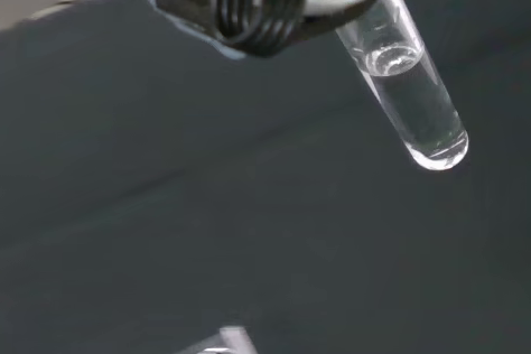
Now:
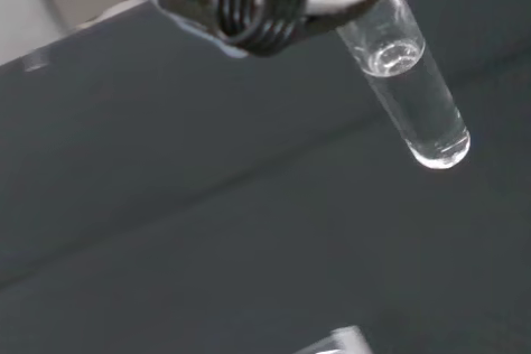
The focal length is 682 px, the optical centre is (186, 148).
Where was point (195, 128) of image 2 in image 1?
[106, 133]
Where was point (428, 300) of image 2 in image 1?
[317, 299]
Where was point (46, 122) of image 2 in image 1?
out of view
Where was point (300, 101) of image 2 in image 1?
[209, 109]
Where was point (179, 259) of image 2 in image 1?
[85, 263]
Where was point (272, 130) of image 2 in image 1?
[181, 137]
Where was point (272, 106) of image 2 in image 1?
[182, 114]
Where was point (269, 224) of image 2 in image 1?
[174, 228]
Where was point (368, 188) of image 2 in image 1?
[267, 193]
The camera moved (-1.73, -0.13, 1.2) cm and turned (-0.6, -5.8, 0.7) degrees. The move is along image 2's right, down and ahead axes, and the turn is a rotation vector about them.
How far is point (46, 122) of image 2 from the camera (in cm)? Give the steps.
Same point in image 1: out of view, so can't triangulate
Depth ≈ 67.0 cm
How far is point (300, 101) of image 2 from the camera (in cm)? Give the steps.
Same point in image 1: (209, 109)
Lens distortion: small
Without the rotation = (209, 109) rotated by (0.6, 5.8, -0.7) degrees = (278, 101)
Disparity in x = 278 - 300 = -22 px
Pixels from centre = 278 - 186 = 92 px
Depth = (focal length * move right - pixels from centre * move ahead) / disparity = (682 * (-1.73) - 92 * 1.2) / (-22) = (-1179.86 - 110.4) / (-22) = -1290.26 / (-22) = 58.6 cm
